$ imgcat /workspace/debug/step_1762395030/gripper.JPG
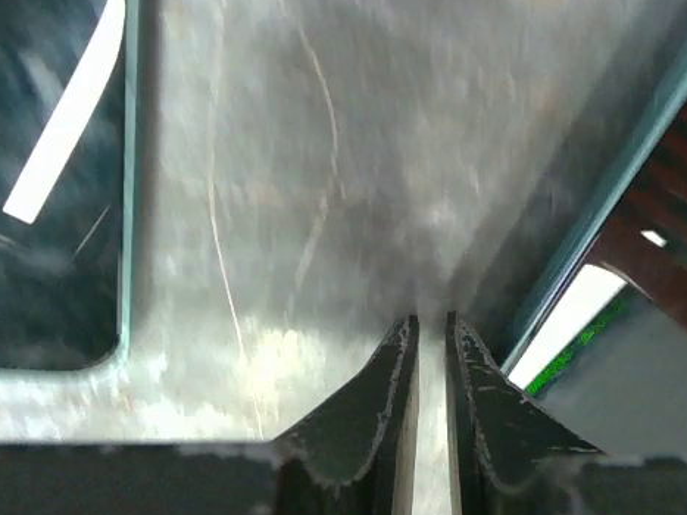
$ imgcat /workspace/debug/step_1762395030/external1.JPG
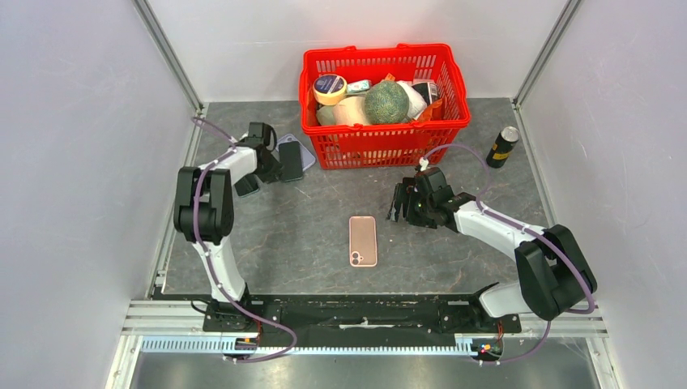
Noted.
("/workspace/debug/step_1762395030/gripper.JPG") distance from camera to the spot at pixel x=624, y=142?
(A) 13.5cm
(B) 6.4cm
A

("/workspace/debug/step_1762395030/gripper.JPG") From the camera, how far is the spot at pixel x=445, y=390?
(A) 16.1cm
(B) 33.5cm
A

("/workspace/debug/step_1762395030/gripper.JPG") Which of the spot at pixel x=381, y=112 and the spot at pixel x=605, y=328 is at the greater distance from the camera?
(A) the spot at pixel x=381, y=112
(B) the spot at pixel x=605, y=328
B

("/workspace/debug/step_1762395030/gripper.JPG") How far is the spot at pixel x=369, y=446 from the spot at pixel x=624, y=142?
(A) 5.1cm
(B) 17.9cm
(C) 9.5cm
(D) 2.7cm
C

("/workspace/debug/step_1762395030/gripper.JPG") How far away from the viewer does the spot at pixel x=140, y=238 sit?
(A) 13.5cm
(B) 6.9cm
A

